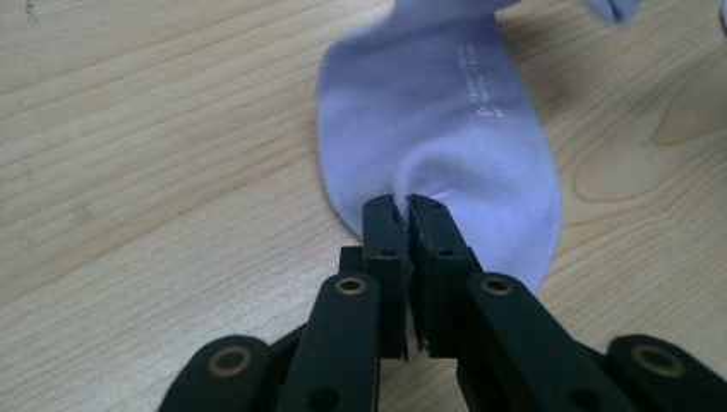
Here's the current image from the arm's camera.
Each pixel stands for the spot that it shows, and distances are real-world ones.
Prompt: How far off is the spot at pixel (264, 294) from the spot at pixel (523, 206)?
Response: 3.1 inches

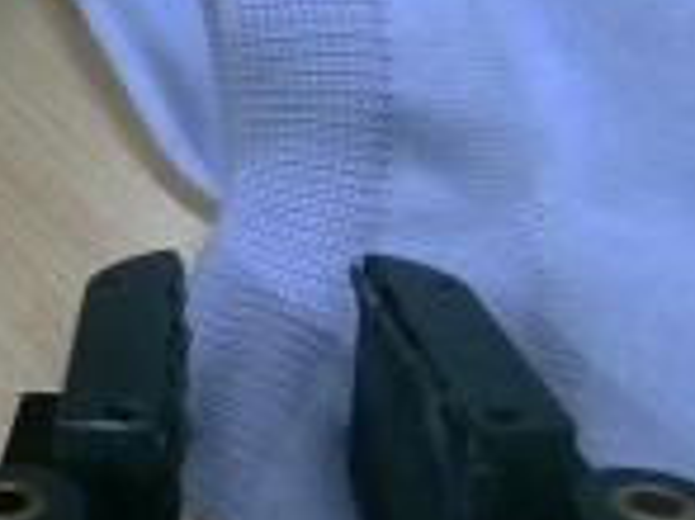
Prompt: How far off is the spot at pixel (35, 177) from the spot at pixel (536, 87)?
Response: 2.4 inches

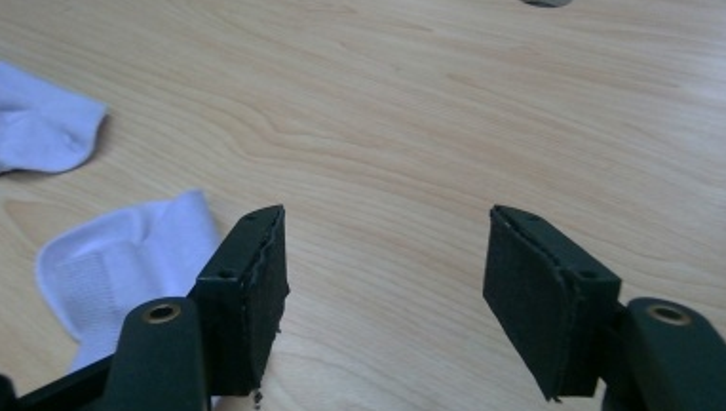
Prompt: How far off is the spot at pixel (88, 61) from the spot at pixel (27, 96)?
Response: 2.8 inches

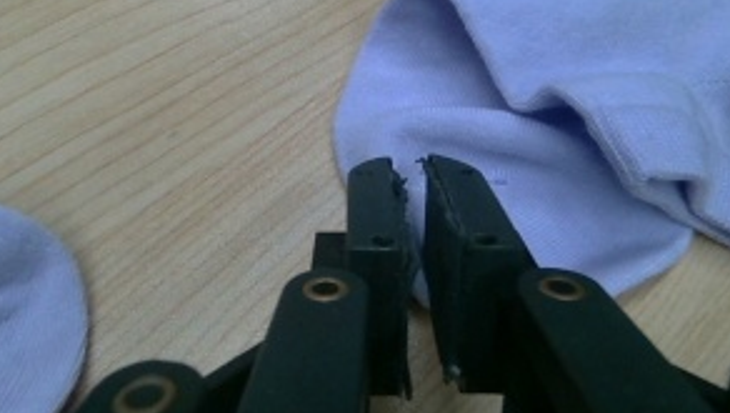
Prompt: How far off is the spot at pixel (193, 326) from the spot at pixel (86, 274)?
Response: 1.0 inches

